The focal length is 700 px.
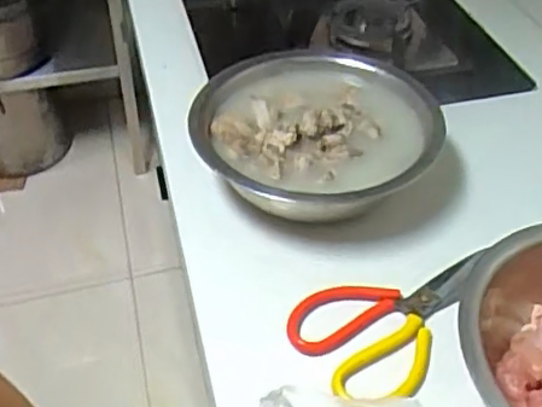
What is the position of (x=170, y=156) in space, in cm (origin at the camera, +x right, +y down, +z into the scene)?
(-12.9, -6.3, 92.3)

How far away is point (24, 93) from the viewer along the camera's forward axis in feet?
5.806

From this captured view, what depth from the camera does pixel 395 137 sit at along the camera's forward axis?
0.742 meters

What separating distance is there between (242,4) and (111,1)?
0.716 meters

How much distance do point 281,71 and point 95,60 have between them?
3.250ft

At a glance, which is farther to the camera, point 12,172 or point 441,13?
point 12,172

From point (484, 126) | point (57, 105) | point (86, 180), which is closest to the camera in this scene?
point (484, 126)

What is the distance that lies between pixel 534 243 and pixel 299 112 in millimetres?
286

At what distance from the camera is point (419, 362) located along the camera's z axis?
0.642 meters

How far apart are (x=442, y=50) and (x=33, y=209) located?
128.3 cm

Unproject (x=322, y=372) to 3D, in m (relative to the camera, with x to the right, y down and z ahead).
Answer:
(0.046, 0.144, 0.621)

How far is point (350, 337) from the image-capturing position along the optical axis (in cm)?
64.5

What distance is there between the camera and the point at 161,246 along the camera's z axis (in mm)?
1729

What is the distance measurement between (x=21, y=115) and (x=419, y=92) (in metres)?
1.306

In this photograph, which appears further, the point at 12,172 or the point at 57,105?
the point at 57,105

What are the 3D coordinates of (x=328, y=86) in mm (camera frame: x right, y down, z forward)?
(71, -143, 846)

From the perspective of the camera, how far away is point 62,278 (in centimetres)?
178.4

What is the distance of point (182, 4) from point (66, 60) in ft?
2.042

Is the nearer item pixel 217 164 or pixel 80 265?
pixel 217 164

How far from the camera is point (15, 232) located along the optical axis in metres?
1.866

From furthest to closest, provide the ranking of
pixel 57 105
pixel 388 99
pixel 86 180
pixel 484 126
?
pixel 57 105
pixel 86 180
pixel 484 126
pixel 388 99

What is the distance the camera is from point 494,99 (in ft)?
2.969

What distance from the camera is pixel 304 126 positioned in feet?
2.436
